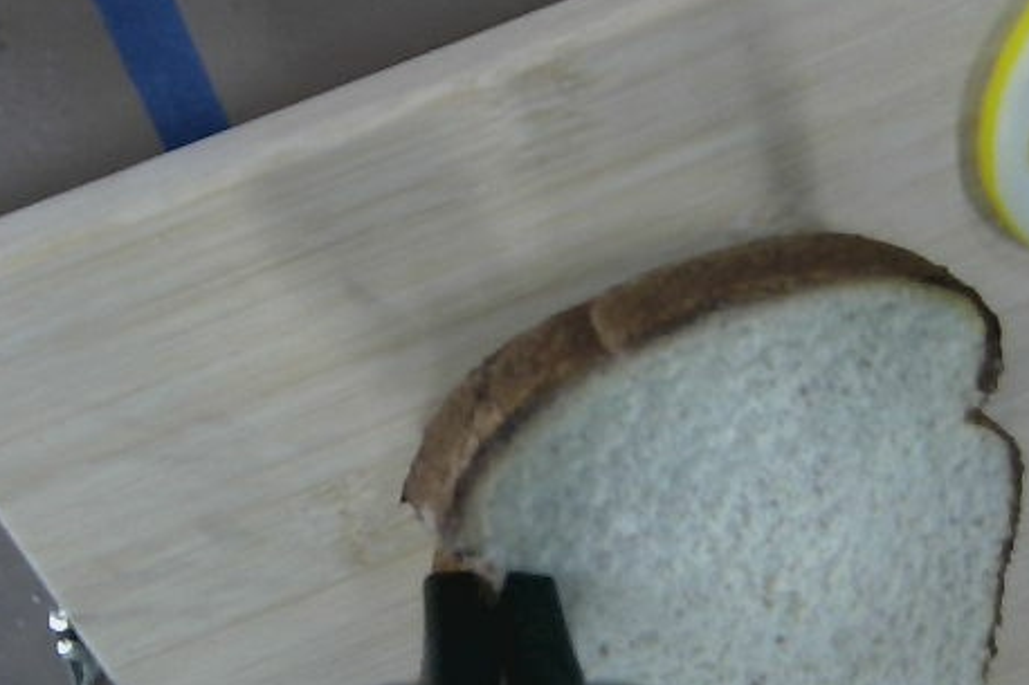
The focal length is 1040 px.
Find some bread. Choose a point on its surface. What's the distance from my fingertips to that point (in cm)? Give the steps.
Where the fingertips would meet: at (488, 638), depth ≈ 16.0 cm
Bread: at (744, 452), depth ≈ 15.3 cm
Ahead = object depth − fingertip depth = 15.3 − 16.0 = -0.7 cm
Right of the fingertips ≈ 3.7 cm
Down from the fingertips ≈ -3.0 cm
Straight-line distance = √(ahead² + right² + down²) = √((-0.7)² + 3.7² + (-3.0)²) = 4.8 cm
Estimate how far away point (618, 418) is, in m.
0.15
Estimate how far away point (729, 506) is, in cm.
15.7
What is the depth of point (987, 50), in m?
0.15
